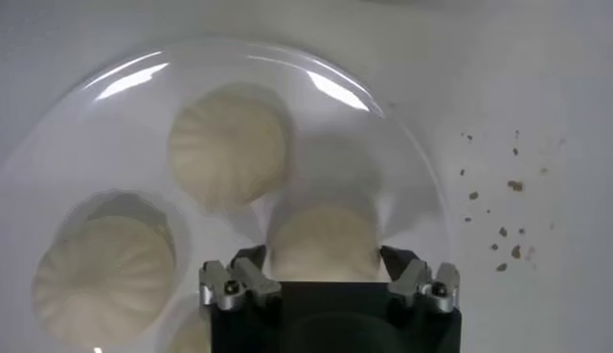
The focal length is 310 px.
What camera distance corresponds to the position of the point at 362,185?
0.805 feet

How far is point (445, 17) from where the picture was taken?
0.275 metres

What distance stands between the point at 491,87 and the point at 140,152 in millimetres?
294

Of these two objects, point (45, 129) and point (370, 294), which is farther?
point (45, 129)

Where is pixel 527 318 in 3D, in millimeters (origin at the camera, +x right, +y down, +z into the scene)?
(185, 120, 265)

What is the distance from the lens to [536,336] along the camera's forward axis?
0.265m

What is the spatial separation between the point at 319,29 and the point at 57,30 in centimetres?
19.8

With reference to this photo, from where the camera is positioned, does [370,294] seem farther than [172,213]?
No

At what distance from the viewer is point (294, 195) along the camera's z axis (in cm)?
24.1

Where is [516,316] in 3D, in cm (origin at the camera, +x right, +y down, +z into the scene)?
(17.6, 11.7, 26.4)

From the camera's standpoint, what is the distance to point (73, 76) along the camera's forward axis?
0.760ft

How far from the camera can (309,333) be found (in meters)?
0.125

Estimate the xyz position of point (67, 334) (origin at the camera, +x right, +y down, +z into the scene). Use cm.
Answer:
(-13.8, 8.9, 17.7)

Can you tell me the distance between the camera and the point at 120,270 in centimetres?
18.6

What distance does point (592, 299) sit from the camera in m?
0.273

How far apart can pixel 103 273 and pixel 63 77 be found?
0.500 ft

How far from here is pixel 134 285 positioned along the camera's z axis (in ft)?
0.620

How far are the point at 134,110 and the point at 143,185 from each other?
5.3cm

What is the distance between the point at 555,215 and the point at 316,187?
21.5 cm

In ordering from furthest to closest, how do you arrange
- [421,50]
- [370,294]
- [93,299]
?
[421,50]
[93,299]
[370,294]

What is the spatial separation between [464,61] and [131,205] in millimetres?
295

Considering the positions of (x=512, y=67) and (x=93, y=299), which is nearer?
(x=93, y=299)

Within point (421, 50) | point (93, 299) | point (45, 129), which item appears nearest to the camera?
point (93, 299)
